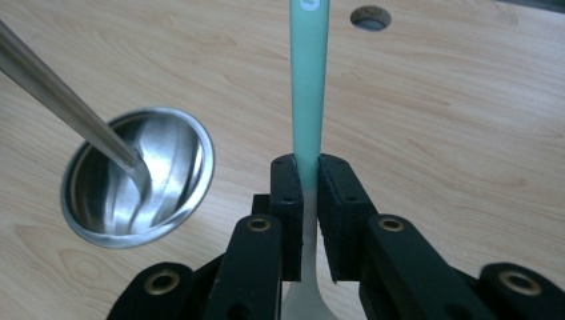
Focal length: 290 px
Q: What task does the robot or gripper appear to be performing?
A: Gripping a kitchen utensil
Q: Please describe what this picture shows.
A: A black two-fingered gripper holds a utensil with a teal and pale grey body above a light wood-grain surface, with a shiny metal ladle to the left.
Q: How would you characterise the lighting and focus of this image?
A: Somewhat dim lighting, slightly soft focus
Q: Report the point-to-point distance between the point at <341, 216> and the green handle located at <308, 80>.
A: About 4.0 centimeters apart.
